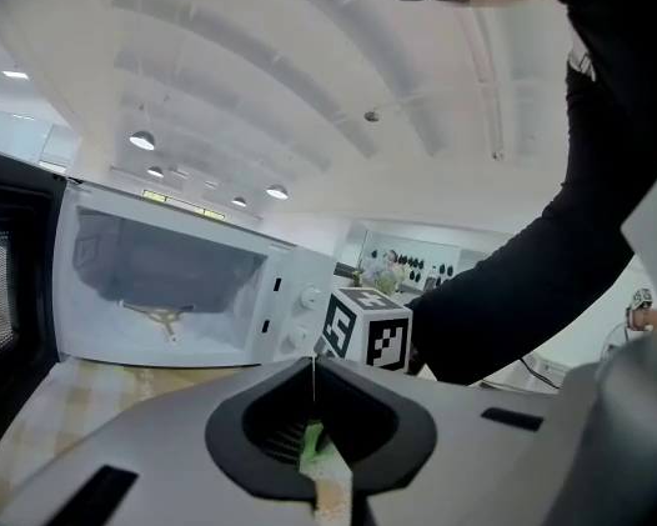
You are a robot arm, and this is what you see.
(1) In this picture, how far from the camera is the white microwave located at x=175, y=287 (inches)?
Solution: ~14.1 in
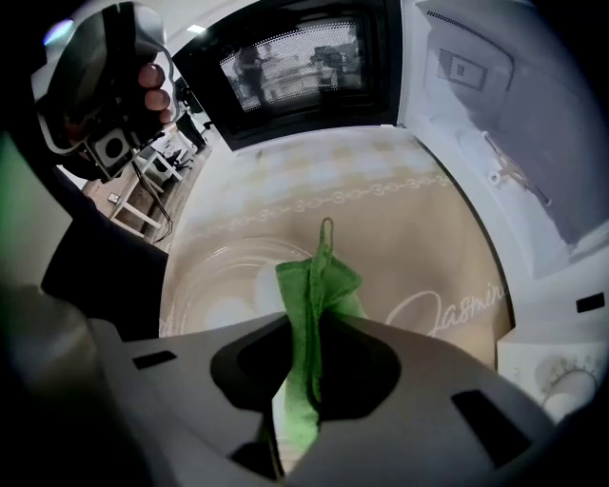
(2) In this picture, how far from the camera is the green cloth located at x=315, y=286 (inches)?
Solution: ~3.9 in
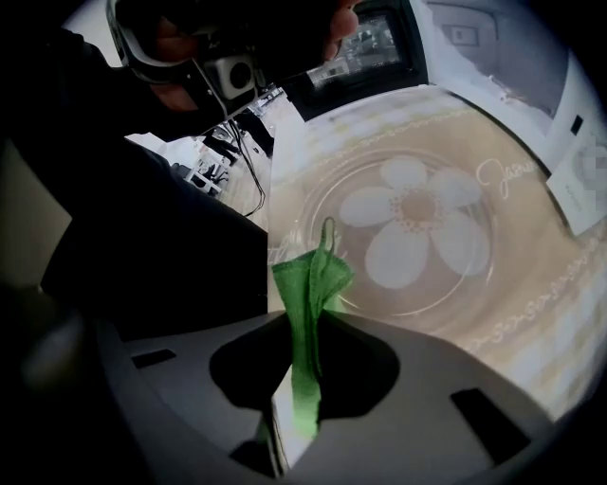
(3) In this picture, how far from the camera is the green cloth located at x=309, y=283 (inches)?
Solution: ~3.8 in
